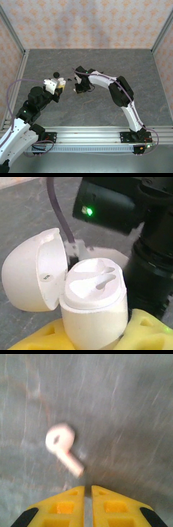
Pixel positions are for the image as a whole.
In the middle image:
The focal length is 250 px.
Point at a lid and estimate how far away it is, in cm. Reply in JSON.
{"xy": [31, 270], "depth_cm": 6.8}
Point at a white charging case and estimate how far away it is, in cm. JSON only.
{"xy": [90, 304], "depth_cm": 6.8}
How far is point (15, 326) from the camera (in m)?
0.34
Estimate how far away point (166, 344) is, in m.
0.07
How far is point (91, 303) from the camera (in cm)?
6.8
